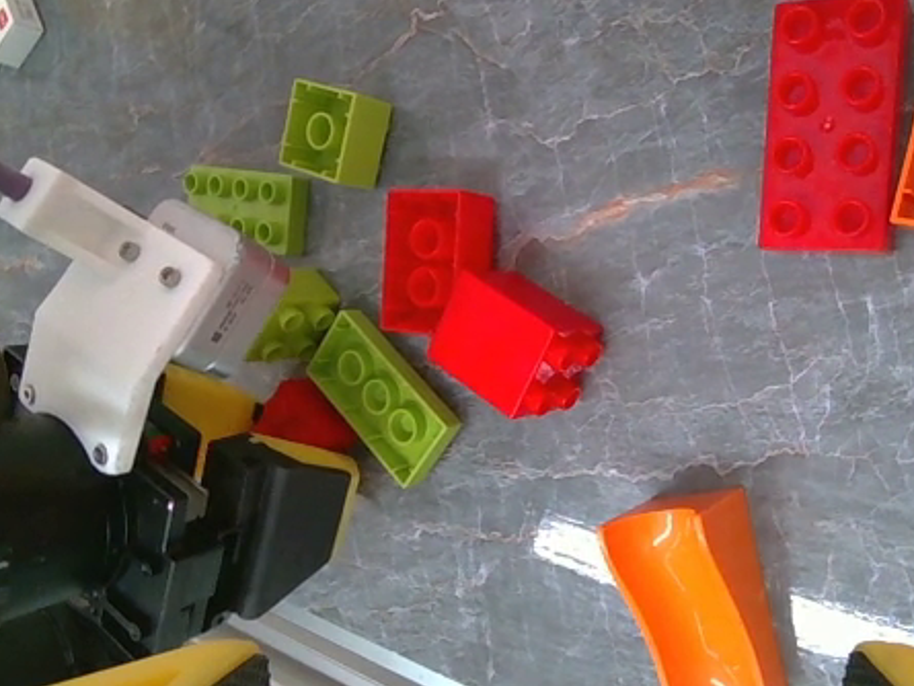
Q: Is the small lime green lego at <370, 383> farther from the camera than the red lego at <841, 44>? Pick farther if so, closer if not.
a) farther
b) closer
A: a
Q: For a robot that picked up the red lego at <841, 44>, which way would it carry it to reach the small lime green lego at <370, 383>, left or right in the frame?
a) left
b) right
A: a
Q: gripper needs to close in on the red lego at <841, 44> — up or down in the frame?
a) up
b) down
A: a
